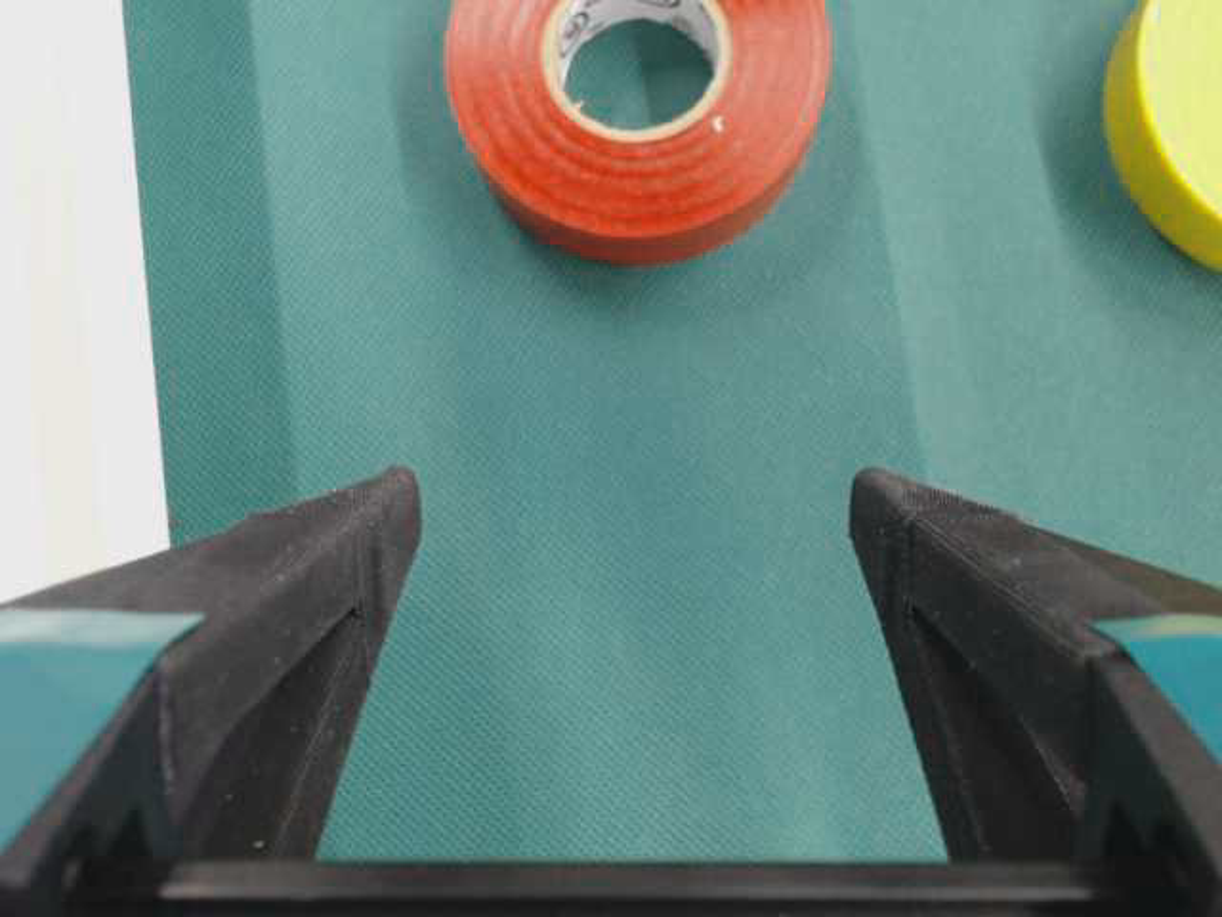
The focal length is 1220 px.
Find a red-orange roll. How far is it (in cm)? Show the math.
Location: (655, 195)
Edge pixels: (463, 132), (814, 132)
Size in the image = 814 - 463 = 351 px
Real size ~ 6.7 cm
Distance from the camera = focal length * real size / size in the image = 1220 * 6.7 / 351 = 23.3 cm
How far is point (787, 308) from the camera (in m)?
0.24
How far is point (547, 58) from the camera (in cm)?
23.4
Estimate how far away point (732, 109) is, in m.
0.23
